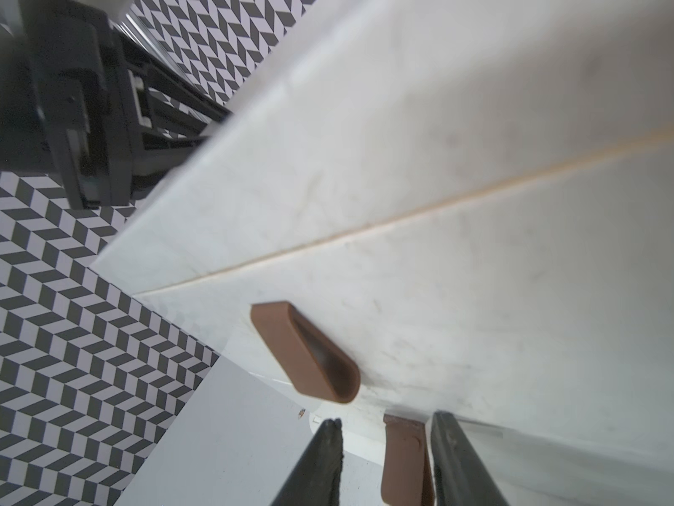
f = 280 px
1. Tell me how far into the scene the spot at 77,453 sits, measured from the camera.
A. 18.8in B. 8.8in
A.
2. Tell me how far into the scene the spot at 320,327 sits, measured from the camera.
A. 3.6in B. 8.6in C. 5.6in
A.
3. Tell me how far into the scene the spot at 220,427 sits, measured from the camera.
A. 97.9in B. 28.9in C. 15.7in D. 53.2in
C.
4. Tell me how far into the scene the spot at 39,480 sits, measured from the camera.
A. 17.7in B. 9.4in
A.
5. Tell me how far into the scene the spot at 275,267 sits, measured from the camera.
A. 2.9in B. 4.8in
A.
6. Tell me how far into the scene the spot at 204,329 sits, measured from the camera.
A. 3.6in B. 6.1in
B.
